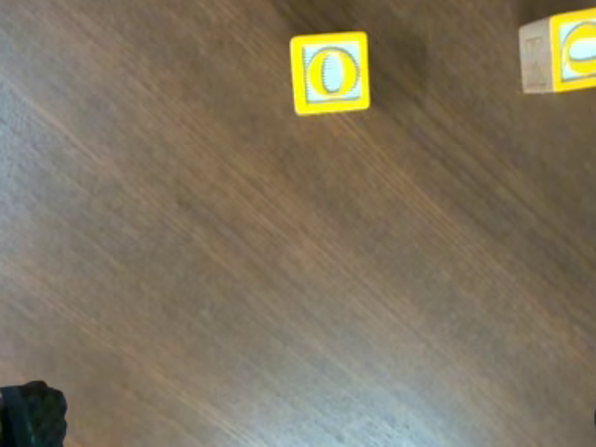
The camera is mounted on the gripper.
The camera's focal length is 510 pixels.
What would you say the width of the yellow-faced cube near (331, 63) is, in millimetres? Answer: 31
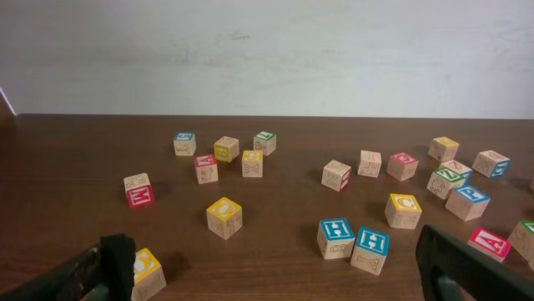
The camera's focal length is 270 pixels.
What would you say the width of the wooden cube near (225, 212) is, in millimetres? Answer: 45
